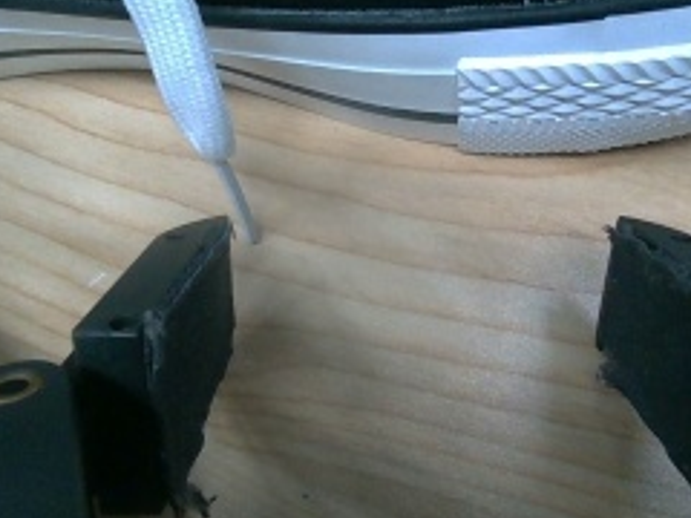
Prompt: Where along the depth axis is point (646,407), counting from the camera?
A. 78 mm B. 45 mm
Response: A

Prompt: At what distance from the camera does point (594,231) appear?
A. 168 mm B. 78 mm C. 115 mm
Response: C

Prompt: Give me the depth of point (329,148).
A. 272 mm B. 58 mm C. 126 mm
Response: C

Prompt: Point (286,217) is how far from the camera?
A. 67 mm B. 120 mm
Response: B

